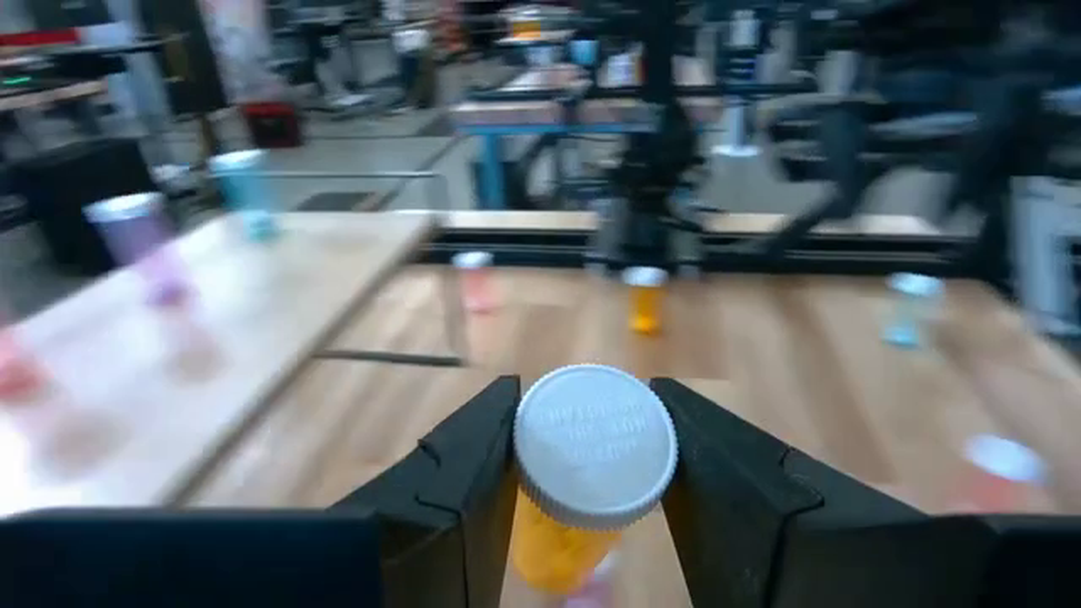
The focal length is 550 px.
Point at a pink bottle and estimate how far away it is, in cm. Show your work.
Pixel: (475, 260)
Edge pixels: (471, 251), (477, 312)
Apparent span = sqrt((477 - 471)^2 + (312 - 251)^2) = 61 px
Actual span: about 6.5 cm
Distance from the camera = focal length * actual span / apparent span = 550 * 6.5 / 61 = 58.6 cm
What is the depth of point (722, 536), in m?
0.07
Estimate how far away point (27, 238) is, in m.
3.05
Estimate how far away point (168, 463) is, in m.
0.21
